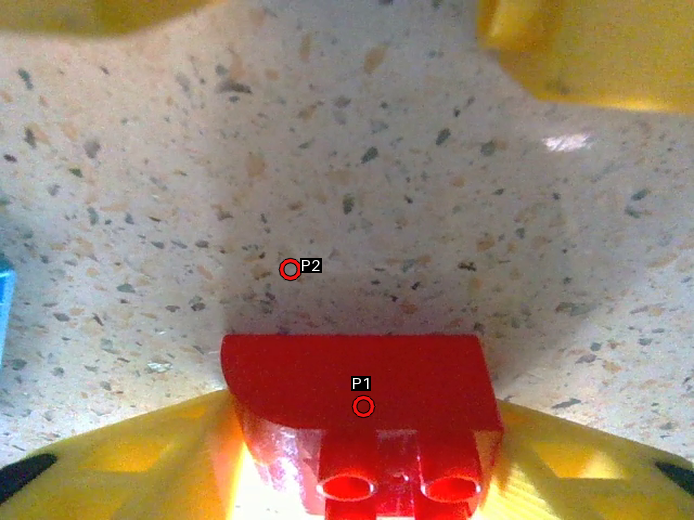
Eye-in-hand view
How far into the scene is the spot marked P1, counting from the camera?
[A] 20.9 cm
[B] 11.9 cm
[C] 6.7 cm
[C]

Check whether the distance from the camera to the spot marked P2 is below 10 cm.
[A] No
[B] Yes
[B]

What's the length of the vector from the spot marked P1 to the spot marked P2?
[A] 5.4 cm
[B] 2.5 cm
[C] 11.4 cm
[B]

